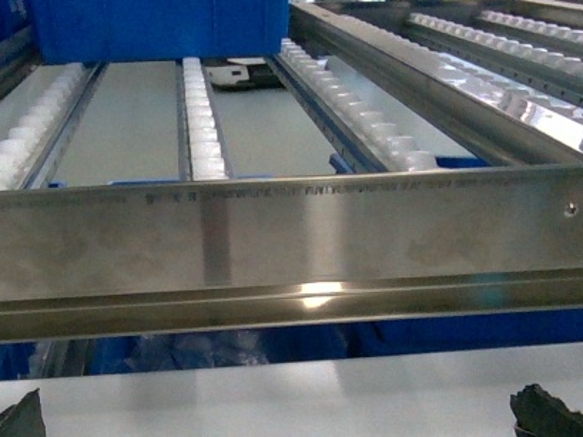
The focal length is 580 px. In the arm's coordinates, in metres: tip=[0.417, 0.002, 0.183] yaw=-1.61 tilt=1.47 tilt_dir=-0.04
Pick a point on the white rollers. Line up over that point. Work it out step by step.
White rollers: pixel (204, 118)
Spot straight below the gripper: below the picture
Offset right in the picture ≈ -0.021 m
Offset up in the picture ≈ 0.435 m
Picture right, in the arm's axes = (cos(yaw), sin(yaw)) = (cos(-1.61), sin(-1.61)) = (-0.039, -0.999)
Picture up, in the arm's axes = (-sin(yaw), cos(yaw)) = (0.999, -0.039)
Move = offset right × picture right + offset up × picture up = -0.021 × (-0.039, -0.999) + 0.435 × (0.999, -0.039) = (0.435, 0.004) m
Target = tip + move = (0.417, 0.002) + (0.435, 0.004) = (0.852, 0.006) m
Distance to move = √(0.435² + 0.004²) = 0.435 m
Lined up already (within 0.02 m)? 0.435 ≥ 0.02, so no
